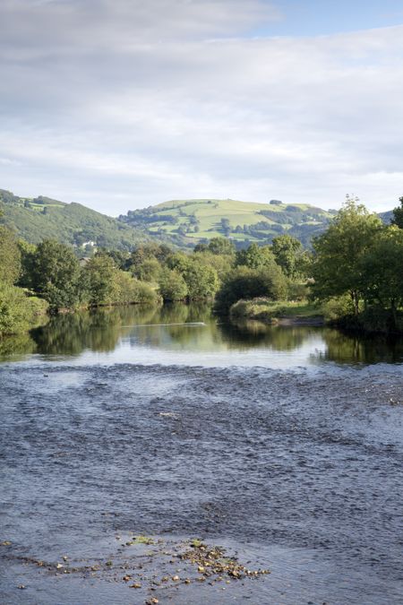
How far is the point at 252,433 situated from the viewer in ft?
89.9

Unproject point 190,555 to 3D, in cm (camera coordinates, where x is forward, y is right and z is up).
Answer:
(1587, -29, -650)

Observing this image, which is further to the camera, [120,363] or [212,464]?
[120,363]

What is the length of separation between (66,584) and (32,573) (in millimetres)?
1110

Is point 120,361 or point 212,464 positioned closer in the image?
point 212,464

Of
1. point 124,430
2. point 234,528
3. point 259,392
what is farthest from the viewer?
point 259,392

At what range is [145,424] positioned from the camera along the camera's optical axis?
29.2 meters

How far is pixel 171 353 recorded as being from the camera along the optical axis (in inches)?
2116

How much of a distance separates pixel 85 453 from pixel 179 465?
4.19 meters

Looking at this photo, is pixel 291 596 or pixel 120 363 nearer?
pixel 291 596

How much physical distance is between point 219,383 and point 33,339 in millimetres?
35388

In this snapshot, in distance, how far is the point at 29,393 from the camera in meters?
36.6

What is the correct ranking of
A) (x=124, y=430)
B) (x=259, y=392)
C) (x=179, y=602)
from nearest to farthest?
1. (x=179, y=602)
2. (x=124, y=430)
3. (x=259, y=392)

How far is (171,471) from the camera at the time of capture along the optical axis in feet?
73.7

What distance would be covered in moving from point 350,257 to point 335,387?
1515 inches

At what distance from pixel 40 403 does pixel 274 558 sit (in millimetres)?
21227

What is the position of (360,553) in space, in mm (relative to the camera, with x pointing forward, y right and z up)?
(15992, 4121, -6501)

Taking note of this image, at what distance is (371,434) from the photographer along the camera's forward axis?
26938mm

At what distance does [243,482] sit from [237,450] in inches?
149

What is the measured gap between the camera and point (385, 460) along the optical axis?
2320cm

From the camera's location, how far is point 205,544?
16547mm

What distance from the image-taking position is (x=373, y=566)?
15297mm

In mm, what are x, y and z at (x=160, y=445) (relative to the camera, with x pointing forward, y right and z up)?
(25844, -1707, -5966)
